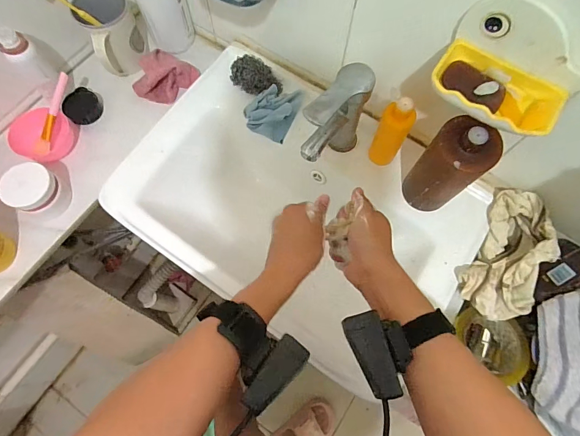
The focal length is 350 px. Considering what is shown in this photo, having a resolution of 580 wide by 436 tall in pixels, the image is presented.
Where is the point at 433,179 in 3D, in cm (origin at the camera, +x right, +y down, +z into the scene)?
(17.1, -4.6, 41.9)

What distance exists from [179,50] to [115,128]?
17.0 cm

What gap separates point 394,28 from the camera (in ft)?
1.616

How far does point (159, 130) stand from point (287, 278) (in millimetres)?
328

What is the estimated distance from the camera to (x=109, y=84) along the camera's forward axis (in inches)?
22.60

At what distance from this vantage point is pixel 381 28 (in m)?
0.499

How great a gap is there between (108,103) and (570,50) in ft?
1.980

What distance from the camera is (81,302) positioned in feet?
2.576

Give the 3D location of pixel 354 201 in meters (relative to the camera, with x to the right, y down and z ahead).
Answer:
(0.072, -0.019, 0.391)

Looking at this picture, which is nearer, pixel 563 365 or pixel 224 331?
pixel 224 331

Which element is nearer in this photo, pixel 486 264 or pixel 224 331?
pixel 224 331

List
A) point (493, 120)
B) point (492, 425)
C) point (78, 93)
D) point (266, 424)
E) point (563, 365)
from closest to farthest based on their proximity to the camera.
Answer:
point (492, 425) < point (493, 120) < point (563, 365) < point (78, 93) < point (266, 424)

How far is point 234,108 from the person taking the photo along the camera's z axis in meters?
0.558

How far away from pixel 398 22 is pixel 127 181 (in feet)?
1.458

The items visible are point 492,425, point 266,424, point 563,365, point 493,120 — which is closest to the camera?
point 492,425

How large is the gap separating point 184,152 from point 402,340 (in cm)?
41.5

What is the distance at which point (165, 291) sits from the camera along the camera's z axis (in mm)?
1184

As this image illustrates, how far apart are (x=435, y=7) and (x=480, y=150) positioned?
0.224 metres

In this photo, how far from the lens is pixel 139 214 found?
505mm

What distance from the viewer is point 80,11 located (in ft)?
1.654

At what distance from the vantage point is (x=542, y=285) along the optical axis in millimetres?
468

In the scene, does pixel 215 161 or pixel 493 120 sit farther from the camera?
pixel 215 161

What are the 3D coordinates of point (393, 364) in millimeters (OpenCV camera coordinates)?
(83, 117, 282)
